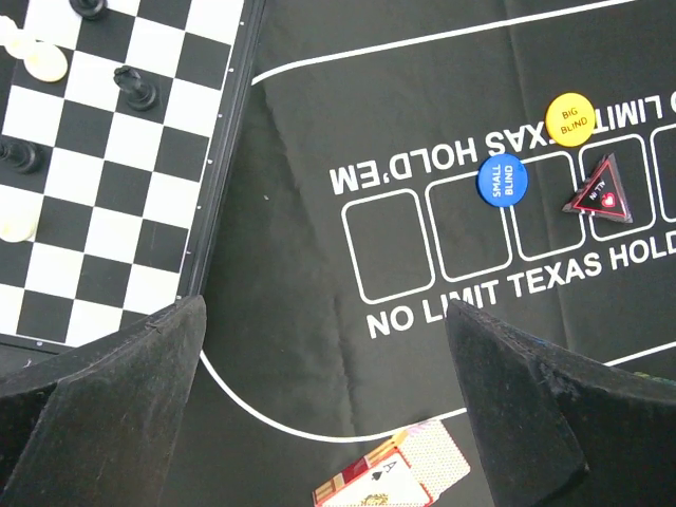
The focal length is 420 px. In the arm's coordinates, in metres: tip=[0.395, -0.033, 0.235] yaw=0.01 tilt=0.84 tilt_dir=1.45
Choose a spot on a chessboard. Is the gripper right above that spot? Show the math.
Chessboard: pixel (116, 192)
Where the gripper would land: (291, 267)
Offset right in the picture ≈ -0.133 m
Offset up in the picture ≈ 0.058 m
Picture right, in the arm's axes = (cos(yaw), sin(yaw)) = (cos(0.01), sin(0.01)) = (1.000, 0.010)
Picture up, in the arm's axes = (-sin(yaw), cos(yaw)) = (-0.010, 1.000)
Move = offset right × picture right + offset up × picture up = -0.133 × (1.000, 0.010) + 0.058 × (-0.010, 1.000) = (-0.134, 0.057) m
New position = tip + move = (0.395, -0.033) + (-0.134, 0.057) = (0.261, 0.024) m
Length of the move = √((-0.134)² + 0.057²) = 0.146 m
Lined up (within 0.02 m)? 0.146 ≥ 0.02, so no
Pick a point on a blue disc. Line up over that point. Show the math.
Blue disc: pixel (503, 174)
Where the gripper would land: (291, 267)
Offset right in the picture ≈ 0.194 m
Offset up in the picture ≈ 0.086 m
Picture right, in the arm's axes = (cos(yaw), sin(yaw)) = (cos(0.01), sin(0.01)) = (1.000, 0.010)
Picture up, in the arm's axes = (-sin(yaw), cos(yaw)) = (-0.010, 1.000)
Move = offset right × picture right + offset up × picture up = 0.194 × (1.000, 0.010) + 0.086 × (-0.010, 1.000) = (0.193, 0.088) m
New position = tip + move = (0.395, -0.033) + (0.193, 0.088) = (0.588, 0.055) m
Length of the move = √(0.193² + 0.088²) = 0.212 m
Lined up before the move (within 0.02 m)? 0.212 ≥ 0.02, so no
